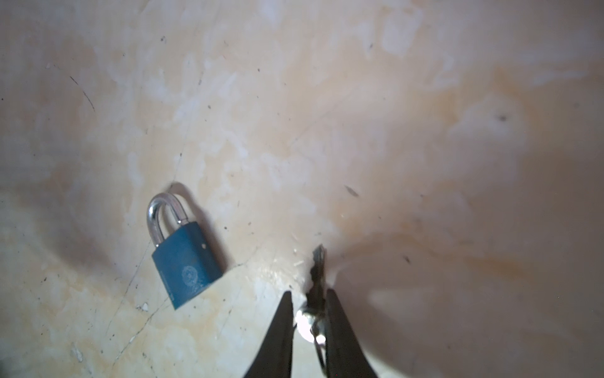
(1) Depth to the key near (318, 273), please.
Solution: 101 mm
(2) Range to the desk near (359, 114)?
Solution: 91 mm
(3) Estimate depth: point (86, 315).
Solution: 185 mm
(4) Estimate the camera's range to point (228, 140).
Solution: 118 mm
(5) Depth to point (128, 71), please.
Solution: 149 mm
